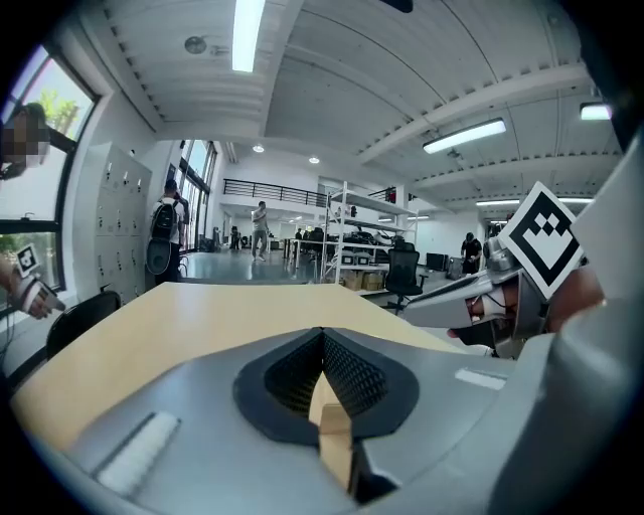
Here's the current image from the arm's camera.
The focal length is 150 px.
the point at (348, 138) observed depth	2.16 m
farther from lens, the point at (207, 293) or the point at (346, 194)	The point at (346, 194)
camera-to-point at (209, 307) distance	0.45 m
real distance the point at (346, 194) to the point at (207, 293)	2.20 m
